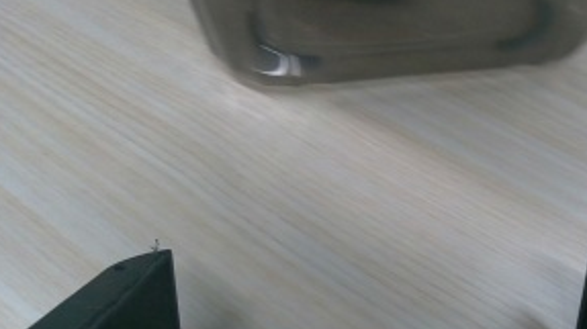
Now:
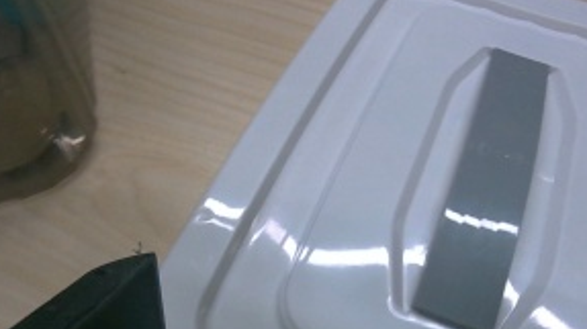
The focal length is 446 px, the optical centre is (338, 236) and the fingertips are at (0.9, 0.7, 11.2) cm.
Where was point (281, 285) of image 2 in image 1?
out of view
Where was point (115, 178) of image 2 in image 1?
out of view
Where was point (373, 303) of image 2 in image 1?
out of view
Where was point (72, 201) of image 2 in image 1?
[574, 78]
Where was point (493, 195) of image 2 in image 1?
out of view
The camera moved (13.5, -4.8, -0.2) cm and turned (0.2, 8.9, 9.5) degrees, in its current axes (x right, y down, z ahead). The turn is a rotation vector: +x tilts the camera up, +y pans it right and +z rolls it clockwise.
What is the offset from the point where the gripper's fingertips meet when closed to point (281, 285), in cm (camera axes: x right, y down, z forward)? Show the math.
In image 1: out of view, so can't triangulate
Depth by eye ≈ 14.0 cm
Right of the camera = (x − centre x) × depth ÷ focal length = (281 − 338) × 14.0 ÷ 446 = -1.8 cm
Down from the camera = (y − centre y) × depth ÷ focal length = (285 − 236) × 14.0 ÷ 446 = 1.5 cm
From the fingertips = (right, down, depth) − fingertips = (-1.8, 1.5, 14.0) − (0.9, 0.7, 11.2) = (-2.7, 0.8, 2.8) cm
Would the fingertips close on that exact spot? no
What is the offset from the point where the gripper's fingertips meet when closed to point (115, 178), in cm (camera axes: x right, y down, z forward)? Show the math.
In image 1: out of view, so can't triangulate
Depth by eye ≈ 15.8 cm
Right of the camera = (x − centre x) × depth ÷ focal length = (115 − 338) × 15.8 ÷ 446 = -7.9 cm
Down from the camera = (y − centre y) × depth ÷ focal length = (178 − 236) × 15.8 ÷ 446 = -2.1 cm
From the fingertips = (right, down, depth) − fingertips = (-7.9, -2.1, 15.8) − (0.9, 0.7, 11.2) = (-8.8, -2.8, 4.6) cm
Would the fingertips close on that exact spot? no
